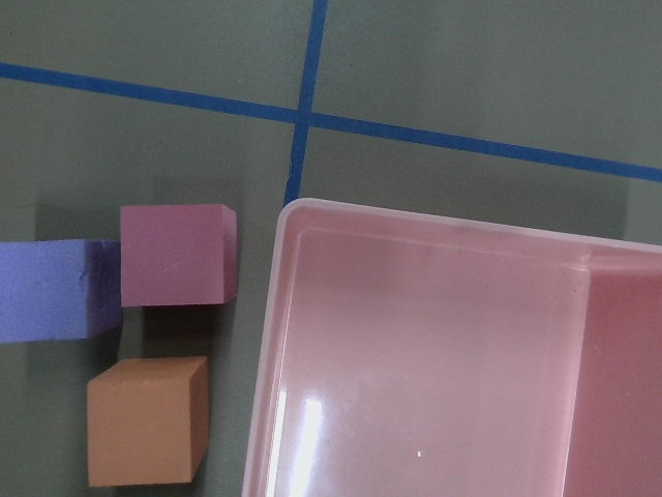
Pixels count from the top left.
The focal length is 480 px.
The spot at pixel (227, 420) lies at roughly 347 millimetres from the camera.
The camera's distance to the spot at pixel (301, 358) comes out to 350 millimetres.
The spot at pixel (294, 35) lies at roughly 351 millimetres from the camera.
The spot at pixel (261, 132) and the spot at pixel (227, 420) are 212 millimetres apart.
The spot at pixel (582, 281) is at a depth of 364 millimetres.
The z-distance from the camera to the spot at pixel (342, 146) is 353 millimetres.
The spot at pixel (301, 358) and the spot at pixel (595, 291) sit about 226 millimetres from each other.
